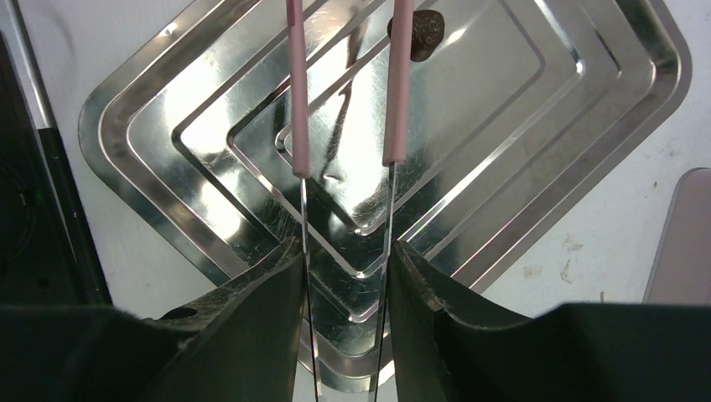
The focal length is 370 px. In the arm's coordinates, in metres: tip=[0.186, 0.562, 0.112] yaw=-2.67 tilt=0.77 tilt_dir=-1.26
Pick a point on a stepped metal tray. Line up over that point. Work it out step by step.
Stepped metal tray: at (552, 79)
Spot straight below the gripper: (326, 212)
Gap right in the picture ≈ 0.158 m
Gap up in the picture ≈ 0.090 m
Picture right, in the arm's axes = (cos(yaw), sin(yaw)) = (cos(-2.67), sin(-2.67)) = (-0.891, -0.454)
Picture up, in the arm's axes = (-sin(yaw), cos(yaw)) = (0.454, -0.891)
Move = gap right × picture right + gap up × picture up = 0.158 × (-0.891, -0.454) + 0.090 × (0.454, -0.891) = (-0.100, -0.152) m
New position = tip + move = (0.186, 0.562) + (-0.100, -0.152) = (0.086, 0.410) m
Distance to move = √((-0.100)² + (-0.152)²) = 0.182 m
Lined up to begin with (within 0.02 m)? 0.182 ≥ 0.02, so no
